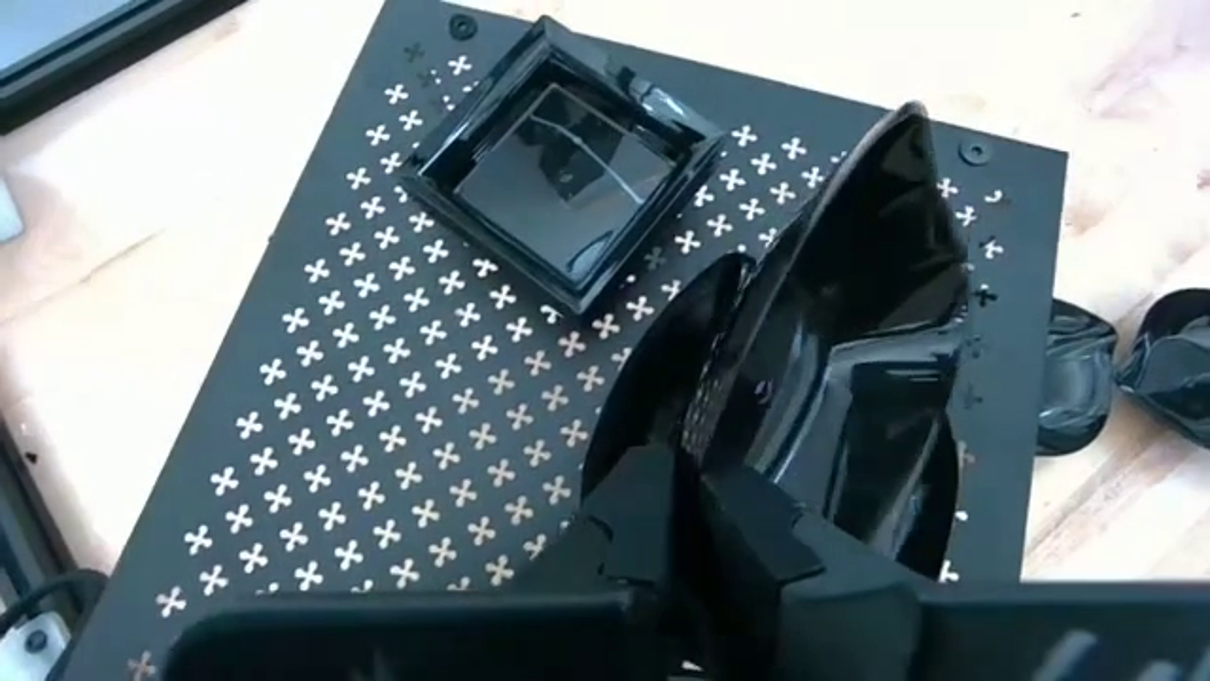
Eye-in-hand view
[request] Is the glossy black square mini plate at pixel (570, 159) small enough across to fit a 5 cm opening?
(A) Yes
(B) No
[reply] B
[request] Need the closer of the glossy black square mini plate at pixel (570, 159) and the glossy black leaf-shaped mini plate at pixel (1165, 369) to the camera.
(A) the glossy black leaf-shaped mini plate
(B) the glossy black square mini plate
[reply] B
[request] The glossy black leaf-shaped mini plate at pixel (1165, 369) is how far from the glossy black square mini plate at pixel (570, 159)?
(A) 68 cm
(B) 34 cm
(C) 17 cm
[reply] B
